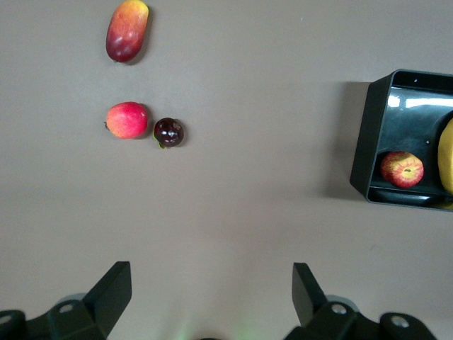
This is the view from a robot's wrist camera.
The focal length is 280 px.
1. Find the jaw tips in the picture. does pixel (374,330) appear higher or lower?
Pixel (374,330) is lower in the picture.
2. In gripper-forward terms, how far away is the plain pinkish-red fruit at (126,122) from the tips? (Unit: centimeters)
38.4 cm ahead.
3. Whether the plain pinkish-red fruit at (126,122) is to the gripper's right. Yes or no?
no
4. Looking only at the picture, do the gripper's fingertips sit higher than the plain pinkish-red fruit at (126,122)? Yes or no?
No.
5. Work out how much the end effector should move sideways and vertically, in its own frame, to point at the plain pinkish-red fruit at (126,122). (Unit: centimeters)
It's 19.1 cm left and 12.9 cm up in the gripper's frame.
